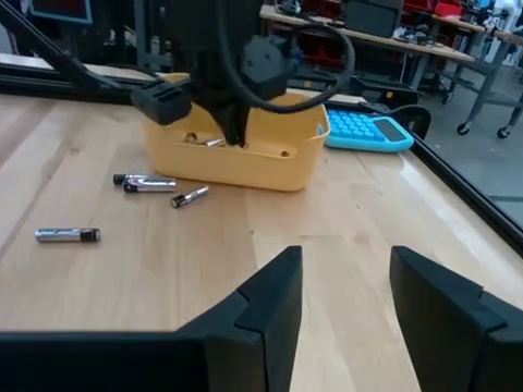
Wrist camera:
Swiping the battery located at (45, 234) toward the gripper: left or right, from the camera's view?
right
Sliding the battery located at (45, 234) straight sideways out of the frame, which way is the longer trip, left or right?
right
